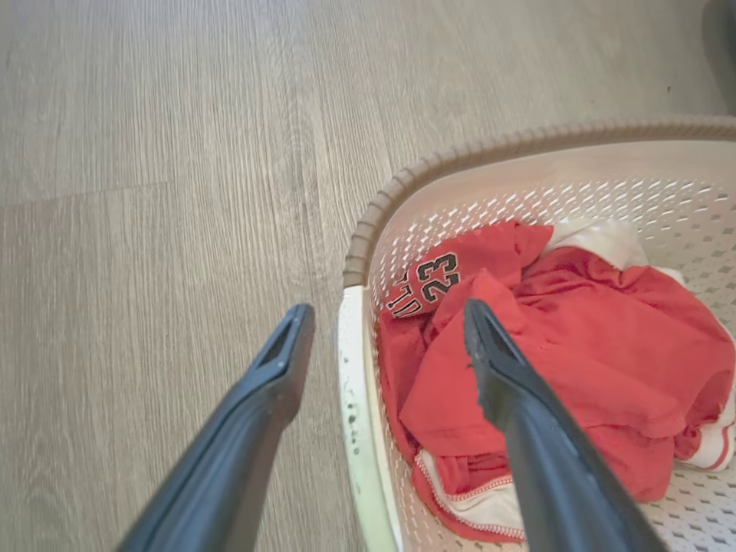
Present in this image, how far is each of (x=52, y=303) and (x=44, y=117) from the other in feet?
0.619

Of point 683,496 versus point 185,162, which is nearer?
point 683,496

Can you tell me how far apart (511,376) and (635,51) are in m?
0.517

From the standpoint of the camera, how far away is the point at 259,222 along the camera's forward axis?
0.344m

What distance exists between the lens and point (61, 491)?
0.286 metres

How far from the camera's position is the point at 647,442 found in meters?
0.229

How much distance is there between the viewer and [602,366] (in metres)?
0.221

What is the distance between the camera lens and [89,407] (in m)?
0.299

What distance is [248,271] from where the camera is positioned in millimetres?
331

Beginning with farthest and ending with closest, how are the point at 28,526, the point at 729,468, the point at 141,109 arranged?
the point at 141,109
the point at 28,526
the point at 729,468

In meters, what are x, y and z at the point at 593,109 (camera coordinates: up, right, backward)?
(0.182, 0.244, -0.379)

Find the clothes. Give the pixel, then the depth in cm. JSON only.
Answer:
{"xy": [601, 346], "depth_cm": 24.0}

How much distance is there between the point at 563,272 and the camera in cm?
27.5

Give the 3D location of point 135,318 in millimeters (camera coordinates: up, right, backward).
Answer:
(-34, -187, -317)

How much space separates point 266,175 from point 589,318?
296mm

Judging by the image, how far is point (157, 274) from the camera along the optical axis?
0.329 metres

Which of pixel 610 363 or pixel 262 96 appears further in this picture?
pixel 262 96

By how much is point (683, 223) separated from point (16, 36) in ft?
2.121
